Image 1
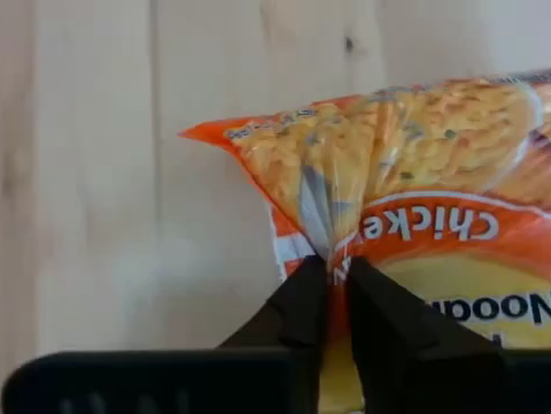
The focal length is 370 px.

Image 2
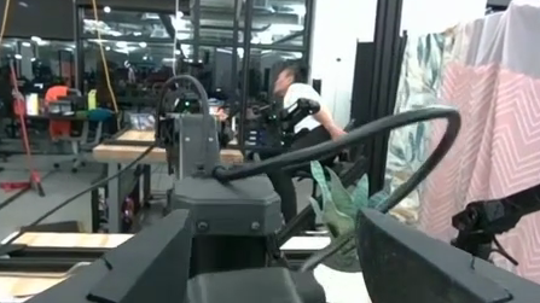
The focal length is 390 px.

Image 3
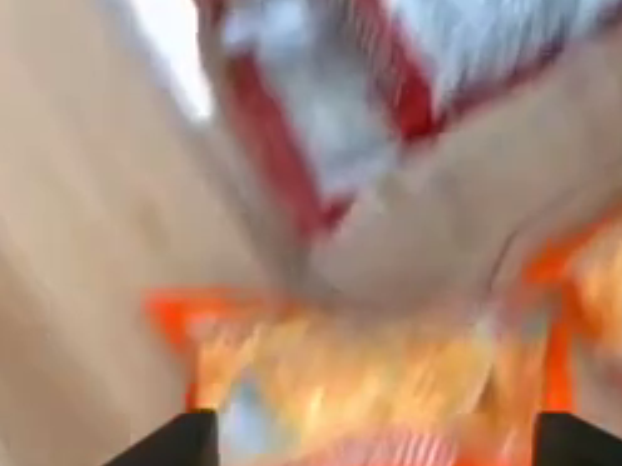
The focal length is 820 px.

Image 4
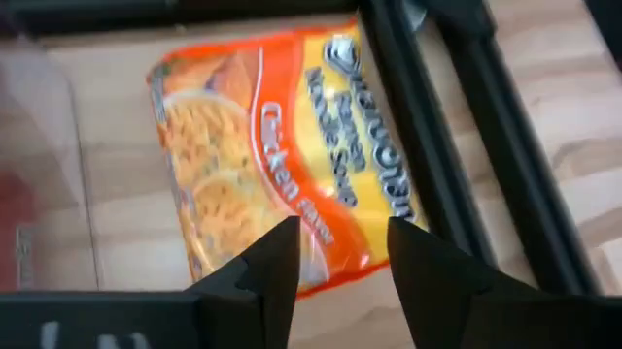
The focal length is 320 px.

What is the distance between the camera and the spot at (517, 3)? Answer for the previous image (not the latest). About 19.1 cm.
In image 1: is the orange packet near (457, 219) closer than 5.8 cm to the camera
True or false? False.
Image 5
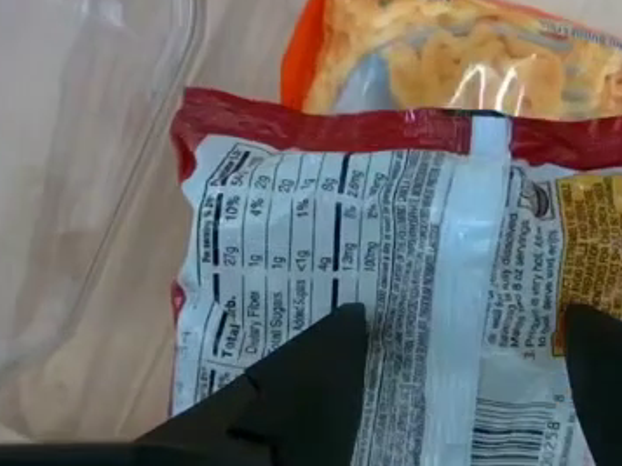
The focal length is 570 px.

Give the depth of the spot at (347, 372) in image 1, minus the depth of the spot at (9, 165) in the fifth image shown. -8.7 cm.
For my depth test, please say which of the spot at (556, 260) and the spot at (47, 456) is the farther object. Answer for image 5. The spot at (556, 260).
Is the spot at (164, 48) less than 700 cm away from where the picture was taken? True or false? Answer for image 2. True.
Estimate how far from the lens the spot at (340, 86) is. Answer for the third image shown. About 20.4 cm.
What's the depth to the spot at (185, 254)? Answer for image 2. About 9.6 cm.
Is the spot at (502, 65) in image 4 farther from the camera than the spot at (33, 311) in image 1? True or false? True.
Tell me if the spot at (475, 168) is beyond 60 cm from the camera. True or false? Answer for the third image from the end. False.
